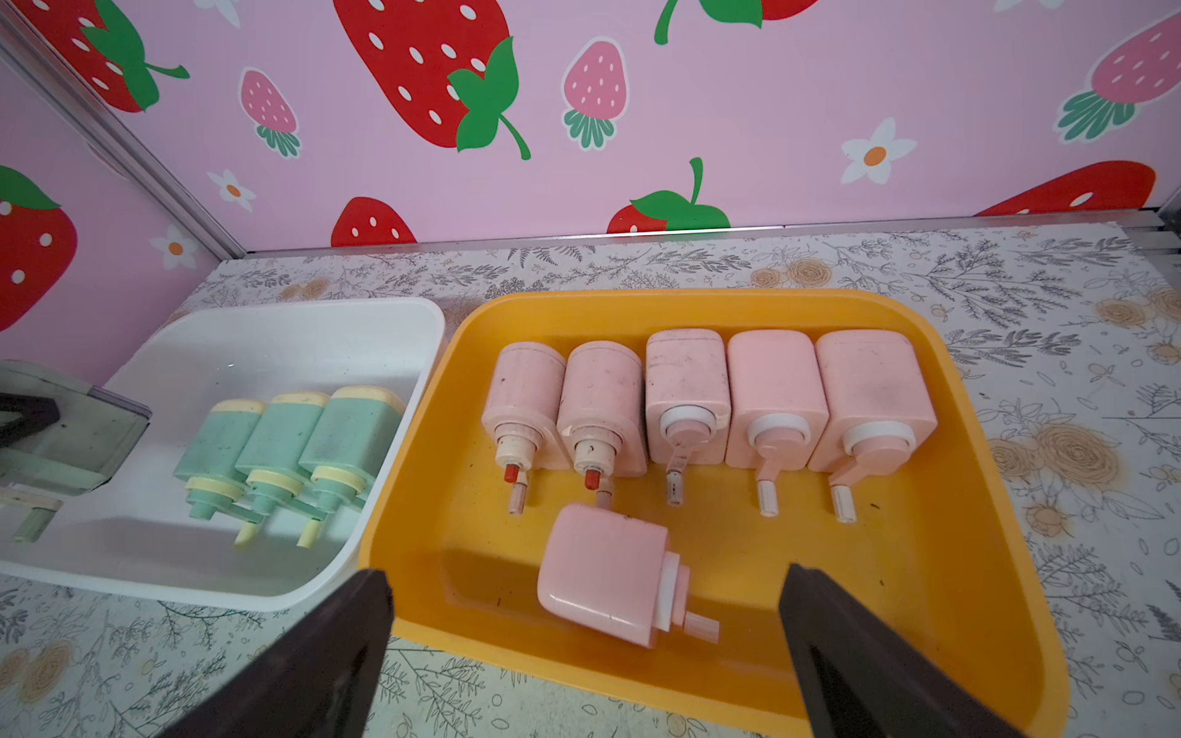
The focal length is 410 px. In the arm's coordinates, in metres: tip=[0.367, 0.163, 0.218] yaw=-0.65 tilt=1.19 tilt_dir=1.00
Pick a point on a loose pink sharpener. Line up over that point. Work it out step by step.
Loose pink sharpener: at (608, 561)
Going straight down, the gripper lands at: (638, 675)
Gap right in the image: about -0.012 m
Gap up in the image: about 0.045 m
Image right, in the arm's axes = (cos(yaw), sin(yaw)) = (cos(-0.65), sin(-0.65)) = (0.796, -0.605)
Image up, in the arm's axes = (-sin(yaw), cos(yaw)) = (0.605, 0.796)
Move = gap right * image right + gap up * image up = -0.012 * (0.796, -0.605) + 0.045 * (0.605, 0.796) = (0.018, 0.043) m
New position = tip + move = (0.367, 0.163) + (0.018, 0.043) = (0.385, 0.206) m
Distance to move = sqrt(0.018^2 + 0.043^2) = 0.047 m
Lined up to begin with (within 0.02 m)? 0.047 >= 0.02, so no
